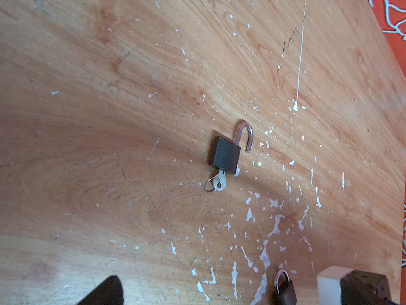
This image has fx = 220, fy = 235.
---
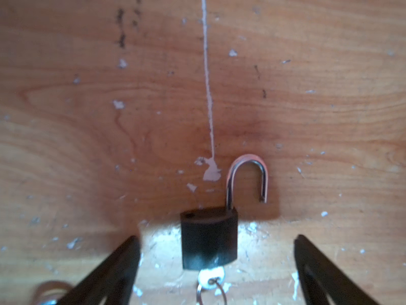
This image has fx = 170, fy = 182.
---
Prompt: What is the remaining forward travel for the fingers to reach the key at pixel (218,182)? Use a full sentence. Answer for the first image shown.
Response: The fingertips would draw even with the key at pixel (218,182) after a forward move of 13.4cm.

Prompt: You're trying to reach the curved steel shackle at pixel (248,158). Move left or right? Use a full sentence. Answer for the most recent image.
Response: To bring the tool in line with the curved steel shackle at pixel (248,158), nudge it right.

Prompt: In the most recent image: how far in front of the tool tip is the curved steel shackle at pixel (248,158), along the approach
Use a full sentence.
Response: For the fingertips to be even with the curved steel shackle at pixel (248,158), the arm must advance 2.5cm.

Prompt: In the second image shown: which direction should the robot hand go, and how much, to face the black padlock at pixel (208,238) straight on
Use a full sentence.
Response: The lateral and vertical move bringing the gripper in line with the black padlock at pixel (208,238) is 0.3cm to the left and 0.6cm up.

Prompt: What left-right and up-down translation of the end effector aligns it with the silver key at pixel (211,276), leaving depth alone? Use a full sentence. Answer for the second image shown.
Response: To center the silver key at pixel (211,276) on the tool axis, the gripper moves 0.2cm to the left and 3.0cm down.

